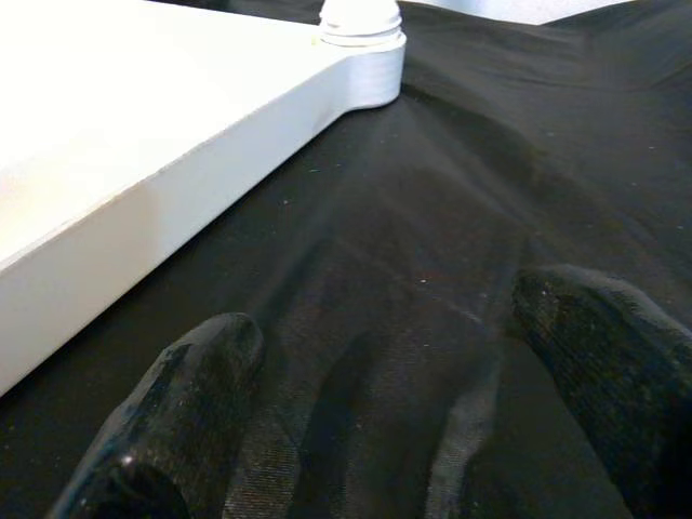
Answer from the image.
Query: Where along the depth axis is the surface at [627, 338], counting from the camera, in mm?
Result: Somewhere near 68 mm.
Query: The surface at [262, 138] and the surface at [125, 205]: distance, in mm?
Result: ~66 mm
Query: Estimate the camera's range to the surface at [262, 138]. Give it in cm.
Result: Its depth is about 17.8 cm.
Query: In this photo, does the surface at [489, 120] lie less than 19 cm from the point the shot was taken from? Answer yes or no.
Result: no
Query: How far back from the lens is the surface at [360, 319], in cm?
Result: Estimated at 15.2 cm.
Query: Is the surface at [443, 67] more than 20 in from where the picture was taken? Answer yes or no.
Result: no
